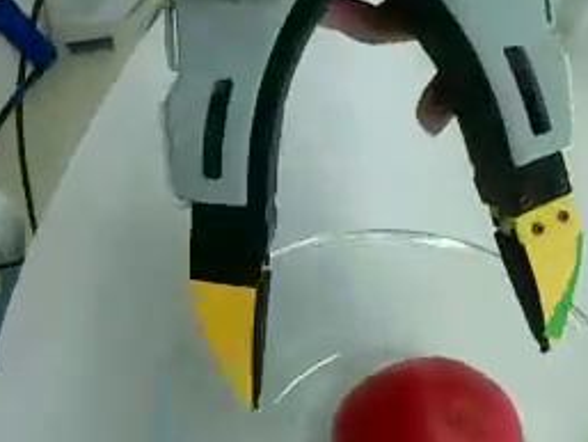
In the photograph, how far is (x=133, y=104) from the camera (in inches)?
15.94

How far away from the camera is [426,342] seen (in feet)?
0.757

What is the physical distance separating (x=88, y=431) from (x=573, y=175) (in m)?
0.358

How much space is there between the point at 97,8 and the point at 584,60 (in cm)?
221.6

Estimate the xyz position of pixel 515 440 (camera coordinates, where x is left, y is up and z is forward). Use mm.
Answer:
(-76, -80, 148)

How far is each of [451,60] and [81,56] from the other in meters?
2.451

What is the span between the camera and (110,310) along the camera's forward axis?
0.839ft

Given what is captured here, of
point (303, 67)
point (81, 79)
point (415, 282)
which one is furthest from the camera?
point (81, 79)

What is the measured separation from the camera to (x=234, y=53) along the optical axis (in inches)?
4.91

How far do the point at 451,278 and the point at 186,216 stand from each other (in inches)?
6.54

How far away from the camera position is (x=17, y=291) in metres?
0.267

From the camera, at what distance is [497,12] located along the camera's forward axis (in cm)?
11.6

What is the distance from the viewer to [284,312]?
24.9 cm

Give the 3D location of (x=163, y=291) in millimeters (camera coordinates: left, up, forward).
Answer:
(74, -38, 262)

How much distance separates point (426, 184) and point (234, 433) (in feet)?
0.659

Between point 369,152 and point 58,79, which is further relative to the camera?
point 58,79

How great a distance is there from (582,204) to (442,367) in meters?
0.205

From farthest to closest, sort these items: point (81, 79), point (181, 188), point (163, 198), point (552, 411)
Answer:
point (81, 79) > point (163, 198) > point (552, 411) > point (181, 188)

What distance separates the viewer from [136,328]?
0.808ft

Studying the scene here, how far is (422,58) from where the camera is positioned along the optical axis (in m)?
0.448

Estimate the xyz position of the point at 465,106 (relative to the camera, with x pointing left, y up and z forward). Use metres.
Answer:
(-0.048, 0.034, 0.131)

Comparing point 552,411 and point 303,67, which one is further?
point 303,67

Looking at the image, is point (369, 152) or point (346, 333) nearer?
point (346, 333)
